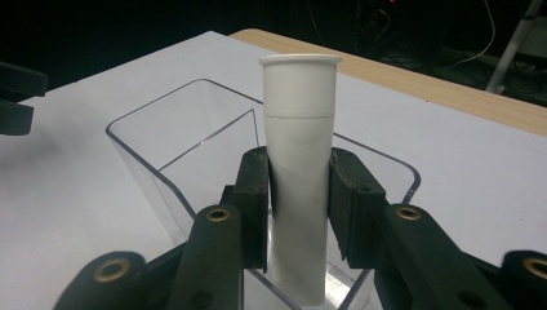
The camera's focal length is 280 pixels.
the white tube at (298, 160) or the spot at (29, 200) farther away - The spot at (29, 200)
greater camera distance (the spot at (191, 265), the spot at (39, 146)) - The spot at (39, 146)
depth at the spot at (466, 76) - 147 centimeters
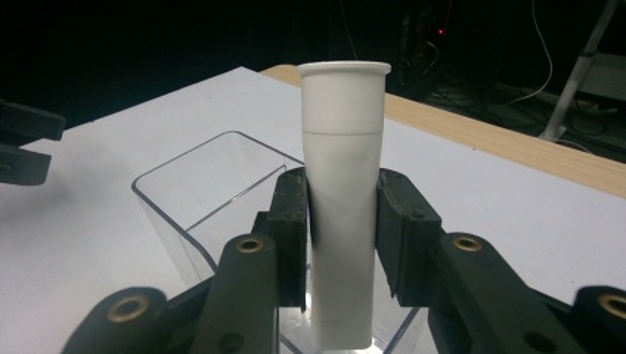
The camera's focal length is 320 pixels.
the spot at (374, 47) or the white tube at (343, 199) farther away - The spot at (374, 47)
greater camera distance (the spot at (619, 220), the spot at (95, 58)) - The spot at (95, 58)
depth at the spot at (111, 196) - 32 centimeters
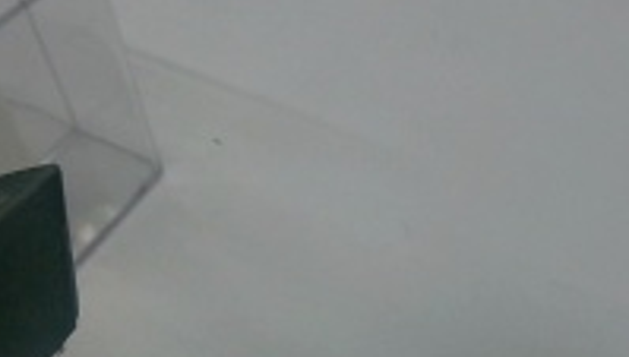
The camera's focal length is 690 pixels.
the spot at (238, 30) or the spot at (317, 349) farther away - The spot at (238, 30)
greater camera distance (the spot at (317, 7), the spot at (314, 333)) - The spot at (317, 7)
depth at the spot at (605, 330) - 20 centimeters
